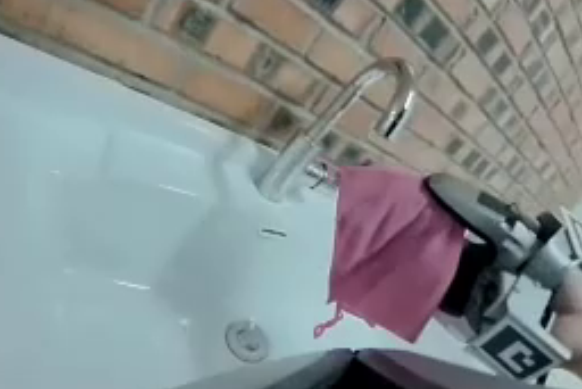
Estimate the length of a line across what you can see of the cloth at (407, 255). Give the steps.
True size ≈ 10.7 cm
Opposite edges: (333, 249), (460, 260)
Size in the image = √((460 − 333)² + (260 − 249)²) = 127 px
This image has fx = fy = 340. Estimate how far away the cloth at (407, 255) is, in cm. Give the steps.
Distance from the camera = focal length × true size ÷ size in the image = 340 × 10.7 ÷ 127 = 28.6 cm
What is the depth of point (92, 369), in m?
0.21
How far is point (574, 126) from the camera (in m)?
0.91
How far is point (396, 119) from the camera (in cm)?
33.7
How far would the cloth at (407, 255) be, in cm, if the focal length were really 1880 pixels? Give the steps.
Distance from the camera = focal length × true size ÷ size in the image = 1880 × 10.7 ÷ 127 = 158.4 cm
